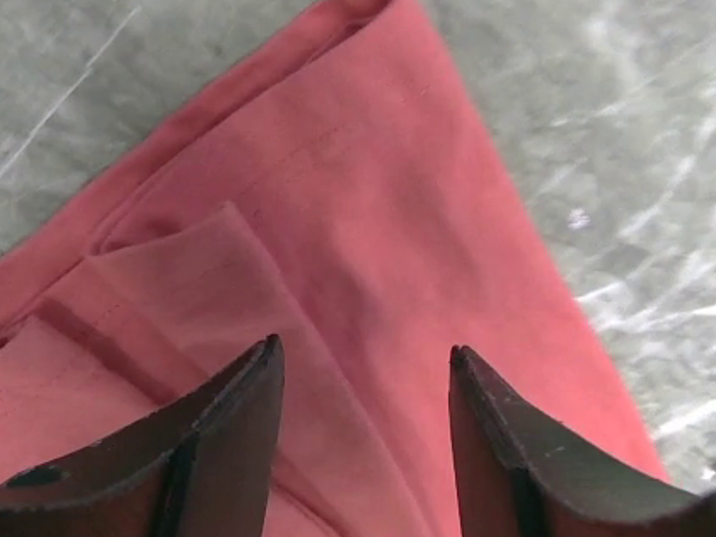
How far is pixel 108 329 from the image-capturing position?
0.542ft

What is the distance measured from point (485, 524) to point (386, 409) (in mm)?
123

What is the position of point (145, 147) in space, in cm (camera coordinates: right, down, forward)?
(-4.9, -2.8, 15.6)

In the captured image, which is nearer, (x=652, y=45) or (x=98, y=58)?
(x=98, y=58)

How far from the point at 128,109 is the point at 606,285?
0.557 feet

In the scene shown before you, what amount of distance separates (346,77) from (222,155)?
0.116 feet

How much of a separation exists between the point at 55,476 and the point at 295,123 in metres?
0.104

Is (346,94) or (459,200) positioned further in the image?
(459,200)

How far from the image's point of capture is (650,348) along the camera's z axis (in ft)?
0.856

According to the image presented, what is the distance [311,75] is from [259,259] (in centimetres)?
4.5

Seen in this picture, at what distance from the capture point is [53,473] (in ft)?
0.253

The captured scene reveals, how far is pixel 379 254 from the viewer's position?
19.1cm

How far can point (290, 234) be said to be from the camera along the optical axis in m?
0.174

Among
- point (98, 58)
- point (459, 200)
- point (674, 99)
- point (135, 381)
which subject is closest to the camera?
point (98, 58)

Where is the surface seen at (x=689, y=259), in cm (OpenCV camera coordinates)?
(12.8, -0.3, 25.1)

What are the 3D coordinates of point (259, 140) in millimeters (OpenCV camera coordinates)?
(-23, -30, 158)

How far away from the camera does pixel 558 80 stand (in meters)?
0.198

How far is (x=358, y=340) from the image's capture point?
0.199 meters

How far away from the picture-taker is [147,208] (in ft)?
0.514

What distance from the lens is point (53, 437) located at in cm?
16.4

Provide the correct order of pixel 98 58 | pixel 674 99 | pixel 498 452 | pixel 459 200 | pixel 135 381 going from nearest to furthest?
pixel 498 452, pixel 98 58, pixel 135 381, pixel 459 200, pixel 674 99

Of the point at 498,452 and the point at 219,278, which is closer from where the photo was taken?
the point at 498,452
